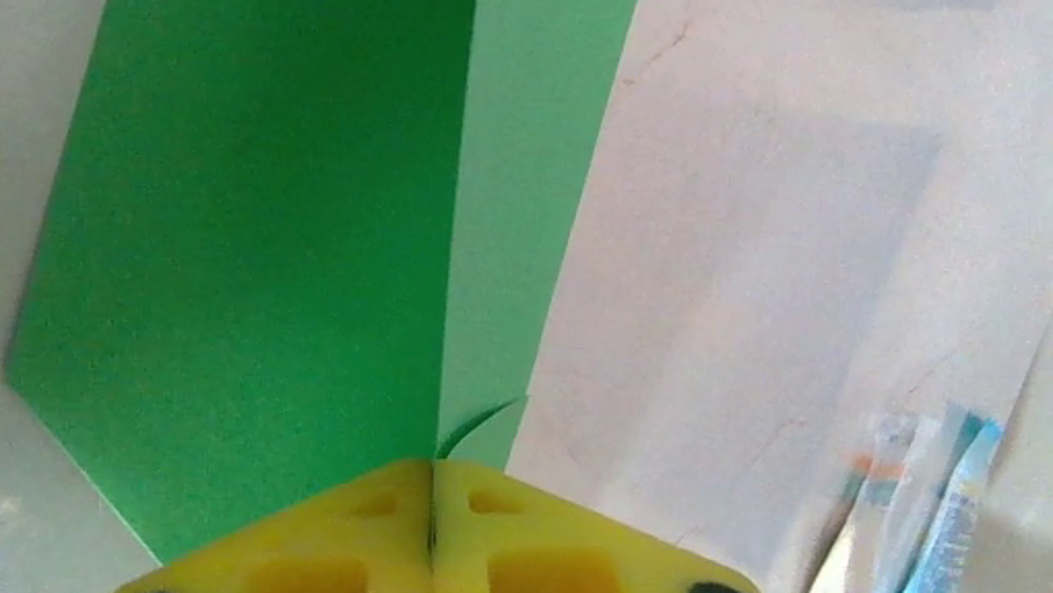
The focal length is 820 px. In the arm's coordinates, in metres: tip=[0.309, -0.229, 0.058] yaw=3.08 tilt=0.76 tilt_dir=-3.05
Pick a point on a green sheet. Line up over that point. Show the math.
Green sheet: at (228, 348)
Spot straight below the gripper: (287, 398)
Error right in the picture ≈ -0.007 m
Error up in the picture ≈ 0.010 m
Picture right, in the arm's axes = (cos(yaw), sin(yaw)) = (cos(3.08), sin(3.08)) = (-0.998, 0.062)
Picture up, in the arm's axes = (-sin(yaw), cos(yaw)) = (-0.062, -0.998)
Move = error right * picture right + error up * picture up = -0.007 * (-0.998, 0.062) + 0.010 * (-0.062, -0.998) = (0.006, -0.010) m
New position = tip + move = (0.309, -0.229) + (0.006, -0.010) = (0.315, -0.239) m
Distance to move = sqrt(0.006^2 + (-0.010)^2) = 0.012 m
Lined up before the move (within 0.02 m)? 0.012 < 0.02, so yes
